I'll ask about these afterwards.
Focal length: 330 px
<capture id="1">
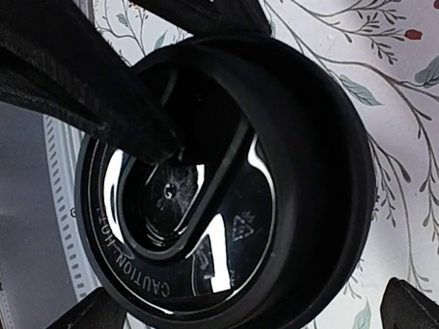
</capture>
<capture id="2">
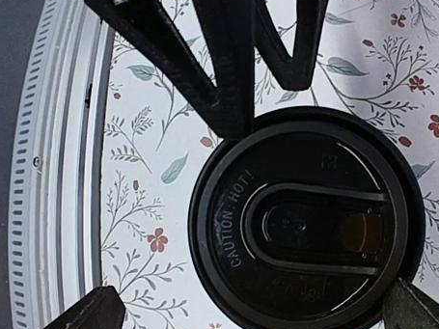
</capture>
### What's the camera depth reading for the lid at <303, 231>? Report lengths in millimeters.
101 mm

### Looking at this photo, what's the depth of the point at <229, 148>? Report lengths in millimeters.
115 mm

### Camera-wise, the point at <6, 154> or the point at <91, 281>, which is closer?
the point at <91, 281>

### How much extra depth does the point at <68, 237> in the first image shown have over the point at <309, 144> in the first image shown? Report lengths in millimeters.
277 mm

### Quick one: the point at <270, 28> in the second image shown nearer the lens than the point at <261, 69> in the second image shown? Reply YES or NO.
YES

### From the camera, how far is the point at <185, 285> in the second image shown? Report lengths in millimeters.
237 mm

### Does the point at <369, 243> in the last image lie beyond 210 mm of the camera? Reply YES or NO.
NO

